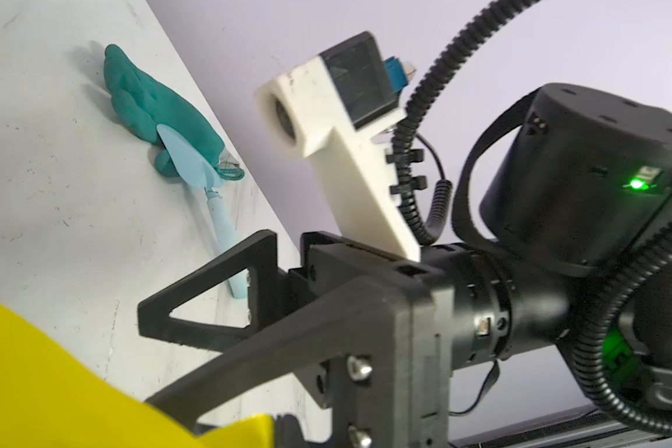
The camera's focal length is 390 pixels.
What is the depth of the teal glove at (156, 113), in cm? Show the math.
Physical size ~ 19.6 cm
Opposite edges: (103, 72), (238, 178)
Size in pixels = sqrt((238 - 103)**2 + (178 - 72)**2) = 172 px
Distance from the camera = focal length * physical size / size in pixels = 390 * 19.6 / 172 = 44.4 cm
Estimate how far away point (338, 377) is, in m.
0.12
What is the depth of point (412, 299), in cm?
11.4
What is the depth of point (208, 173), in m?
0.42
